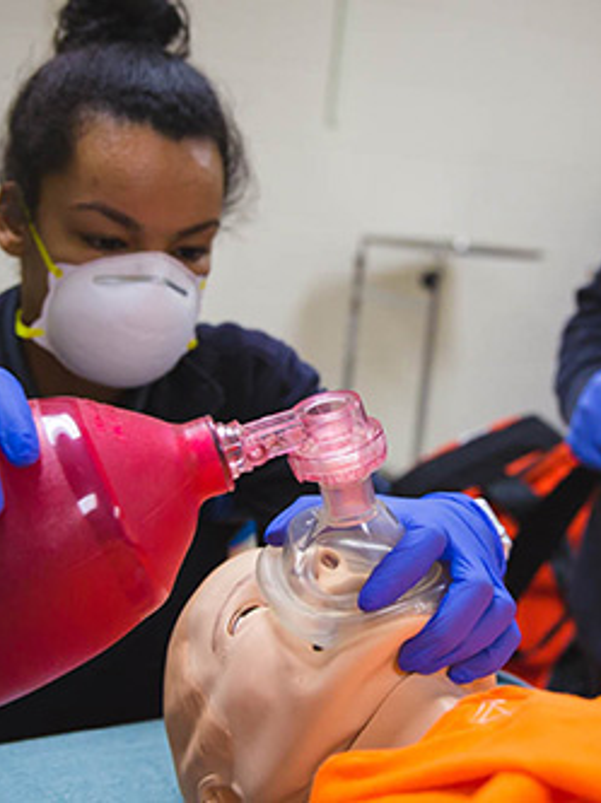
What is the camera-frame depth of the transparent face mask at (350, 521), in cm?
82.8
